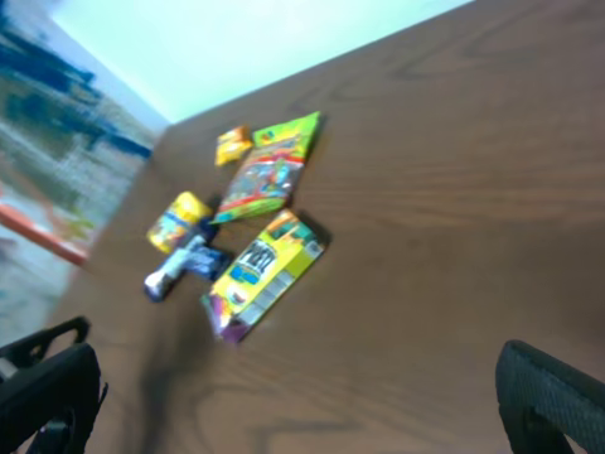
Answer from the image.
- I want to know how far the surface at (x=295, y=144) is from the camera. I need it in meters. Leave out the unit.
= 0.567
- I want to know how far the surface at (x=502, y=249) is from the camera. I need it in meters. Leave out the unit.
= 0.323
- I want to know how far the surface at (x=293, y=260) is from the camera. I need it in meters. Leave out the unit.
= 0.431
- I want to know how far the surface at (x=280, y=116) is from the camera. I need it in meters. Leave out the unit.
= 0.691
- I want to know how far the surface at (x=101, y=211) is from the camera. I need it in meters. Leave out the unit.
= 0.978
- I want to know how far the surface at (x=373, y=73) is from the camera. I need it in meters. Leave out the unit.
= 0.583
